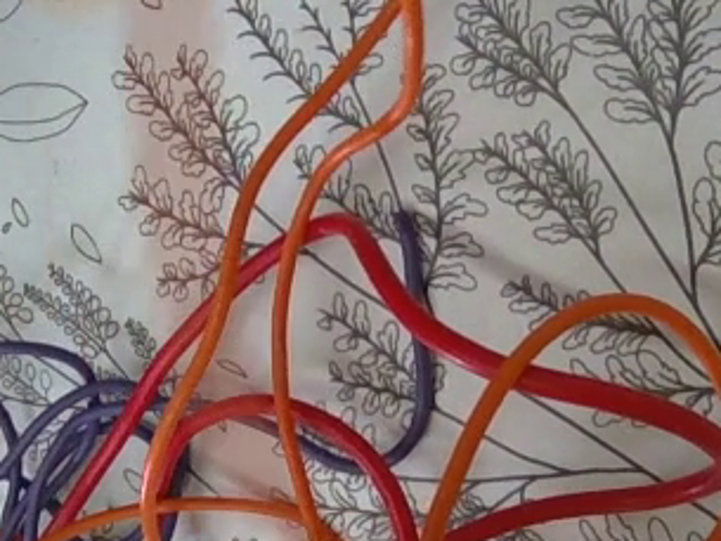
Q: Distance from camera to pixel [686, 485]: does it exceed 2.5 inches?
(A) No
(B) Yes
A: B
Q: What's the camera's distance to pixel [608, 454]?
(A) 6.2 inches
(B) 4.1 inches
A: B
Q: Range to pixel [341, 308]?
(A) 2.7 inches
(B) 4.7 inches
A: B
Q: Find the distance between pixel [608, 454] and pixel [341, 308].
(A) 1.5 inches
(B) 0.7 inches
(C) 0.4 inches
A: A
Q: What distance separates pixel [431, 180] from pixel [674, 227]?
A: 1.1 inches
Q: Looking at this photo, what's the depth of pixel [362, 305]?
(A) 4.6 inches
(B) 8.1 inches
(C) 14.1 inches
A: A
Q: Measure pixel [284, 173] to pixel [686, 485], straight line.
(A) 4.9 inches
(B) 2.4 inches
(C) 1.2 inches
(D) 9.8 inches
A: B
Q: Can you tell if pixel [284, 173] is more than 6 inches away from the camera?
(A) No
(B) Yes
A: A
